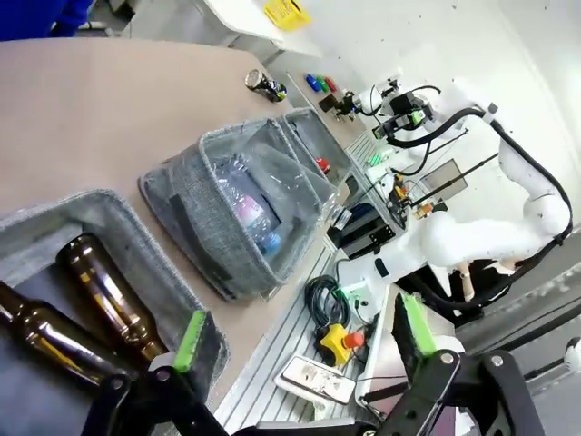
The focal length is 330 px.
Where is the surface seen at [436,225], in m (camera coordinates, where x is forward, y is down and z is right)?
(0.814, 0.008, 0.383)

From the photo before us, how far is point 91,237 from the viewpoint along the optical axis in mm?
282

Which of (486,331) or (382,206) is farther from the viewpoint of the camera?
(486,331)

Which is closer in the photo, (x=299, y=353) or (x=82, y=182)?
(x=82, y=182)

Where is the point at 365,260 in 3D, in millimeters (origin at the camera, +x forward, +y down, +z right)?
(968, 112, 223)

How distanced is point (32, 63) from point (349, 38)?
131.42 inches

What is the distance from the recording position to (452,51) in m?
2.707

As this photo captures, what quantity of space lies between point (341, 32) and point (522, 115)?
2081mm

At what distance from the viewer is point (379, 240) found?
2.327 m

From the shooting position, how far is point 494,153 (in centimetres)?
290.8

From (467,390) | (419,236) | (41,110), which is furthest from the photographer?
(419,236)

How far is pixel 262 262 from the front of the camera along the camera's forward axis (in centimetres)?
39.6

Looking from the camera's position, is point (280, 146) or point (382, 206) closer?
point (280, 146)

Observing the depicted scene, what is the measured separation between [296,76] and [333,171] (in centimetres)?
139.6

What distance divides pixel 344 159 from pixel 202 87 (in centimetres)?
48.4

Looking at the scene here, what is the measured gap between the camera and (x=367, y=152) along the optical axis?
246.6cm

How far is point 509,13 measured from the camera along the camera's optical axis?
7.396 feet

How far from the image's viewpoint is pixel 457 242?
30.13 inches

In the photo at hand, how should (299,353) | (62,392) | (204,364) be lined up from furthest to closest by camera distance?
(299,353)
(62,392)
(204,364)

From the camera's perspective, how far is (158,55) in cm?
59.5

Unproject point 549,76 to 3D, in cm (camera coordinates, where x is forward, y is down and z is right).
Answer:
(235.1, -147.8, 261.8)

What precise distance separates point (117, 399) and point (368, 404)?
71.8 cm

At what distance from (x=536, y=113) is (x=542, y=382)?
2.694m
